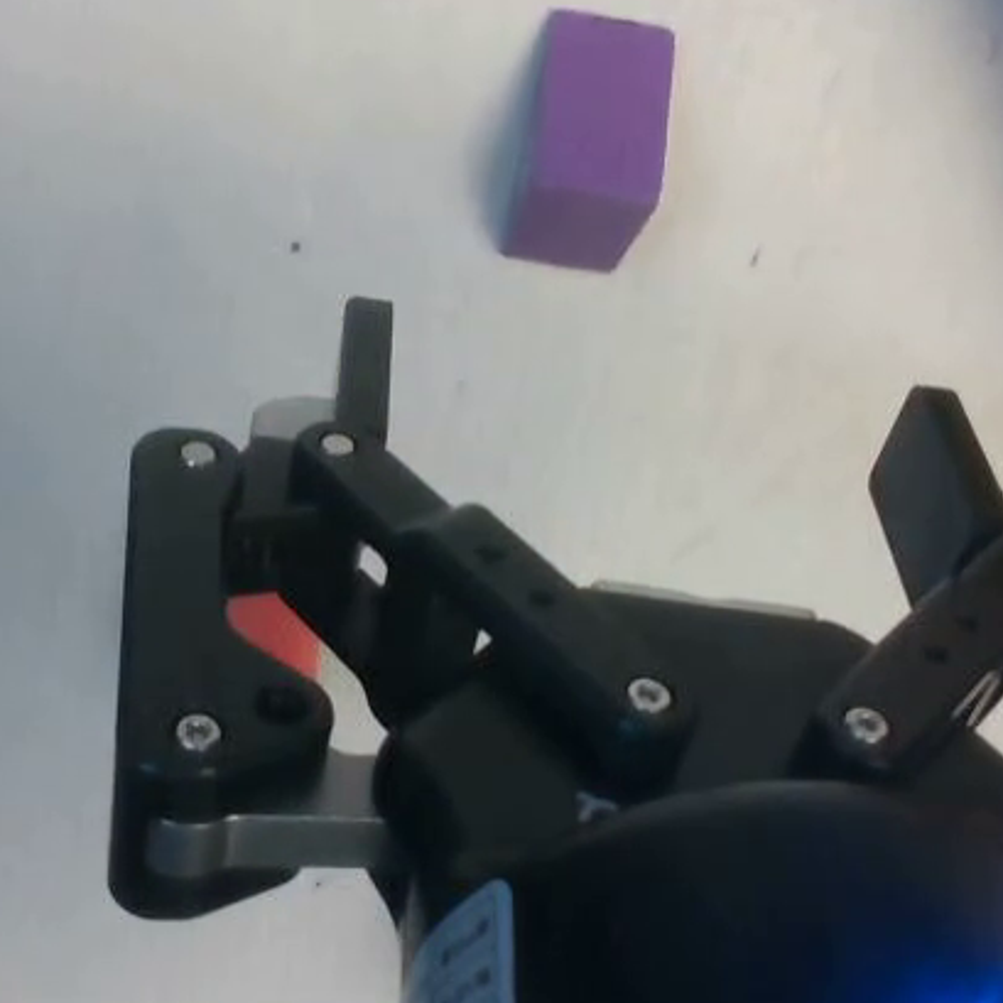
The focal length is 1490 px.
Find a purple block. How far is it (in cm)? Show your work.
Position in the image: (592, 177)
Edge pixels: (530, 130), (662, 156)
Apparent size = sqrt((662 - 530)^2 + (156 - 130)^2) = 135 px
Actual size ≈ 2.9 cm
Depth = focal length * actual size / apparent size = 1490 * 2.9 / 135 = 32.0 cm
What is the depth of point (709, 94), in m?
0.344
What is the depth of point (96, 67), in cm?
34.3
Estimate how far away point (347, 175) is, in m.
0.356
